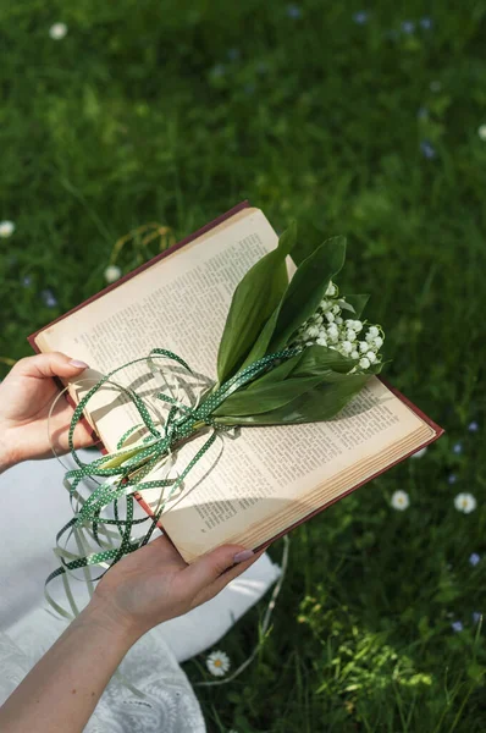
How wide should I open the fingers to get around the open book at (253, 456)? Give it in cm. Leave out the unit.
24.3

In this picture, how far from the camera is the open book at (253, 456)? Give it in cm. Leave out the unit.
94.3

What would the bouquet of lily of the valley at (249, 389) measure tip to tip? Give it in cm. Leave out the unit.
31.8

